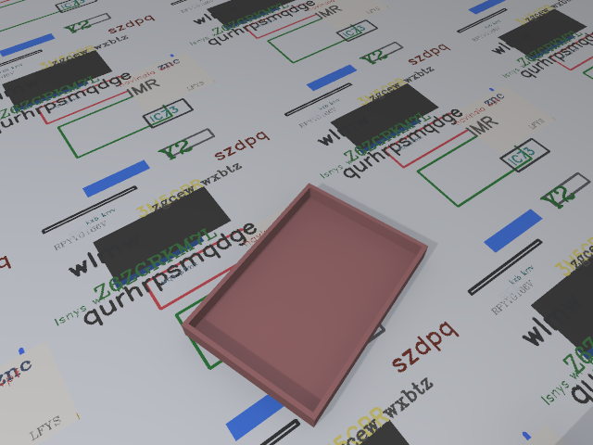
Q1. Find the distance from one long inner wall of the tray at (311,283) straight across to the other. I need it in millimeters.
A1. 74 mm.

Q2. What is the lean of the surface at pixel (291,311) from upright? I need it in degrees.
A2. 90 degrees.

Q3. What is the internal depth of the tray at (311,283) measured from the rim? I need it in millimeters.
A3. 9 mm.

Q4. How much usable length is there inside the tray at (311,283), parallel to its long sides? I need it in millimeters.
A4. 107 mm.

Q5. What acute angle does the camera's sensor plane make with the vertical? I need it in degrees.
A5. 54 degrees.

